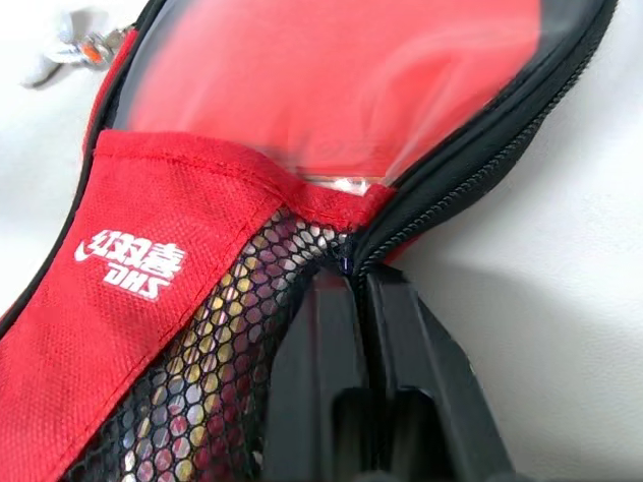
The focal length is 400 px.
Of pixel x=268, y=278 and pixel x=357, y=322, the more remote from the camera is pixel x=268, y=278.
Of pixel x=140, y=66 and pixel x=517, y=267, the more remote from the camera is pixel x=140, y=66.
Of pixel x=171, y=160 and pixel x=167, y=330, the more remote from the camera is pixel x=171, y=160.
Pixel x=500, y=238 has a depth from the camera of 11 centimetres.
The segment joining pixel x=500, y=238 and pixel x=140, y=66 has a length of 15 centimetres.
